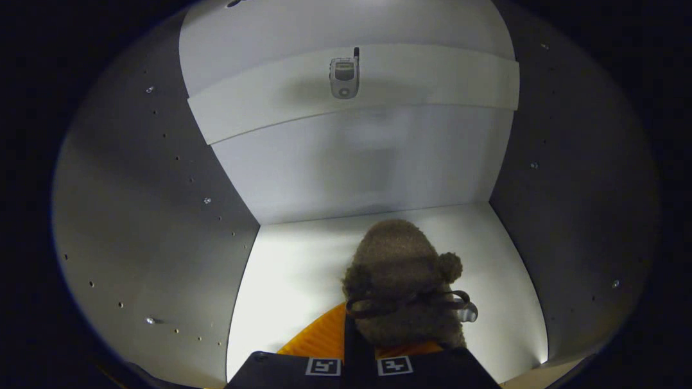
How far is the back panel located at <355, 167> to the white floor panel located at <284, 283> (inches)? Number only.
6.1
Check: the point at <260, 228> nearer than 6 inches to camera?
no
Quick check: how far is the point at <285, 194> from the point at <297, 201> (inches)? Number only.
0.7
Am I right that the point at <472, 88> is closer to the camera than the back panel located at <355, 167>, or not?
yes
